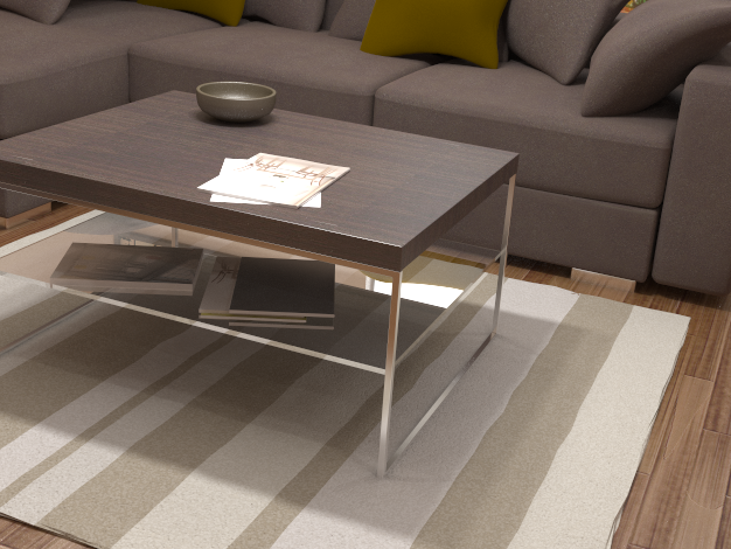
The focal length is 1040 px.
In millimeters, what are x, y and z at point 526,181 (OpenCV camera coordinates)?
(533, -308, 3402)

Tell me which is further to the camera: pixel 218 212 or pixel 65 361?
pixel 65 361

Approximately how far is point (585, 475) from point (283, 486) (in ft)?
2.25

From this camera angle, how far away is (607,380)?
9.20 ft

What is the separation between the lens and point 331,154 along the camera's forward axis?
2678 millimetres

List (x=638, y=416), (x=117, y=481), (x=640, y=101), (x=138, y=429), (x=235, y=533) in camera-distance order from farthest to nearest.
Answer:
(x=640, y=101), (x=638, y=416), (x=138, y=429), (x=117, y=481), (x=235, y=533)

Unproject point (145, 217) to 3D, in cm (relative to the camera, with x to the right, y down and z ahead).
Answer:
(-49, -13, 234)

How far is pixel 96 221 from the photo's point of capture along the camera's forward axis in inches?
116

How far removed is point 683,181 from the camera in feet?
10.5

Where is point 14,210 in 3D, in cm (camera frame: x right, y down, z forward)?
(-117, -21, 355)

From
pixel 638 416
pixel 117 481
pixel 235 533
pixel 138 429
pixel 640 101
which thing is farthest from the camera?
pixel 640 101

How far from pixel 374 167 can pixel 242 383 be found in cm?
64

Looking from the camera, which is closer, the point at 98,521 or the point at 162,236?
the point at 98,521

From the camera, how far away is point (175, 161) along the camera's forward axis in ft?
8.29

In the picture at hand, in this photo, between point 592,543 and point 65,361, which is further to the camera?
point 65,361

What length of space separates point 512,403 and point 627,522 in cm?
52

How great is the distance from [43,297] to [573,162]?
1.67 metres

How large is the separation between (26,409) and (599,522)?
1342 mm

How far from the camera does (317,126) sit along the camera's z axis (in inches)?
115

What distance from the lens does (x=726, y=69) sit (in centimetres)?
318

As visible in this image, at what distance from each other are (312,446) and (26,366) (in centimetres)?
80

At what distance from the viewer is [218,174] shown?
8.06 ft

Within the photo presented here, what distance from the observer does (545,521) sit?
219 centimetres
